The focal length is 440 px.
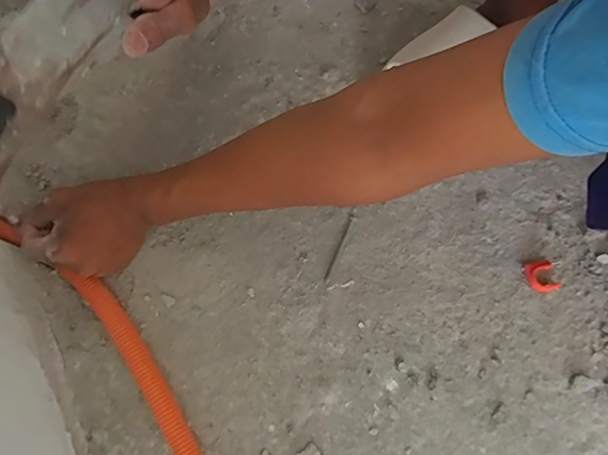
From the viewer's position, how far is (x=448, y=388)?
0.404m

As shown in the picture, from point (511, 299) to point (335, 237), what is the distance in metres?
0.182

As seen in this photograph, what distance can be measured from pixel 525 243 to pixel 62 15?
438 millimetres

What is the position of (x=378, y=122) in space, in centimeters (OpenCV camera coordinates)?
(4.5, -6.3, 26.4)

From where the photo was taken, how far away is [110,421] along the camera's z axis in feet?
1.233

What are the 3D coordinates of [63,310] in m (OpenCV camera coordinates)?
(-0.220, 0.077, 0.404)

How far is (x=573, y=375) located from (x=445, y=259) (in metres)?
0.154

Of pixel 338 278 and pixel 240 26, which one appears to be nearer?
pixel 338 278

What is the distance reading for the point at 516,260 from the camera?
44.8 cm

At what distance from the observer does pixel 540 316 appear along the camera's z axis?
0.431 meters

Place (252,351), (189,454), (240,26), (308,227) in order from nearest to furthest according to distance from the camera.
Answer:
1. (189,454)
2. (252,351)
3. (308,227)
4. (240,26)

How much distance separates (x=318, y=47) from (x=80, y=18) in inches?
14.77

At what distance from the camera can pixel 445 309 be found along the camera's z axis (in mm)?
430

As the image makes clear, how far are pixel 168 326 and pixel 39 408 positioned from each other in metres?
0.116

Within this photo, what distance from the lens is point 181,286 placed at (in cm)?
42.4

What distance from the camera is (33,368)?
34.3 centimetres

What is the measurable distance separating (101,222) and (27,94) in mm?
207

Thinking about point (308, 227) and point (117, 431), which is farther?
point (308, 227)

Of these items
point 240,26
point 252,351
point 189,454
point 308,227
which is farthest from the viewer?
point 240,26

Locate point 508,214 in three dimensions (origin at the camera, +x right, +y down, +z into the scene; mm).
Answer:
(215, -14, 466)

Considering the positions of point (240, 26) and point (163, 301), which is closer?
point (163, 301)

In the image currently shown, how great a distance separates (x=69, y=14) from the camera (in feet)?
0.614

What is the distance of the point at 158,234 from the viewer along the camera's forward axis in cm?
44.0
